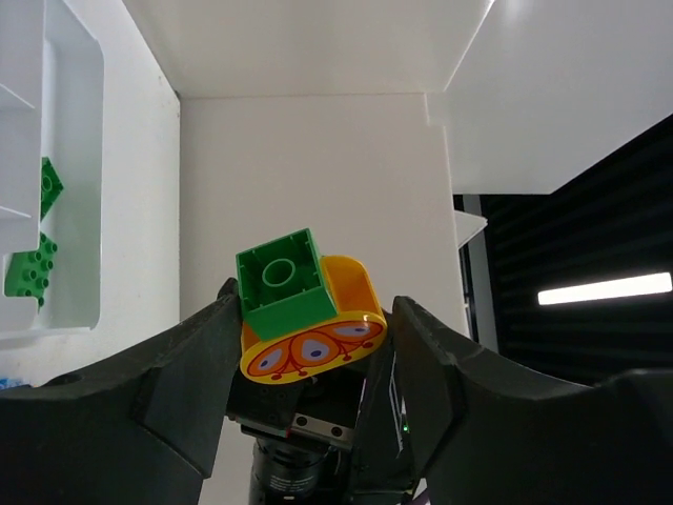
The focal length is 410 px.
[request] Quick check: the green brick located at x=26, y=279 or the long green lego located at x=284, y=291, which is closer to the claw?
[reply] the long green lego
